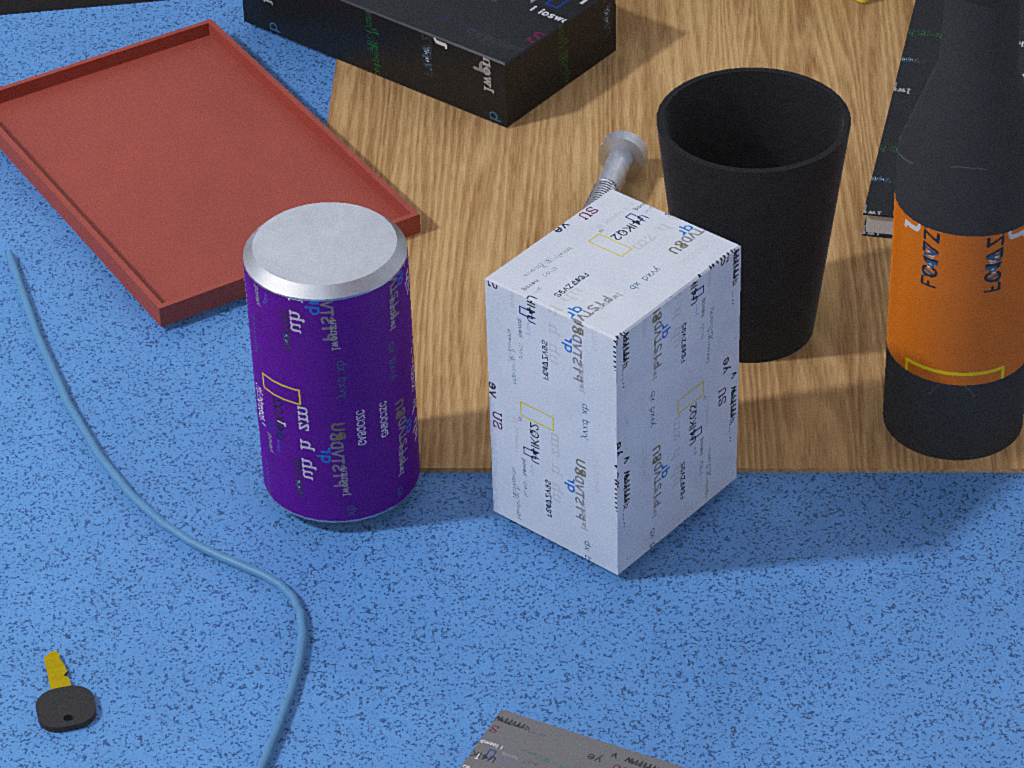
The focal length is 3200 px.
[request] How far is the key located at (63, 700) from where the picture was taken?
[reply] approximately 1.25 m
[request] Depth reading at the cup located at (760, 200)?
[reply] approximately 1.35 m
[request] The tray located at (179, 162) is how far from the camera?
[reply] approximately 1.55 m
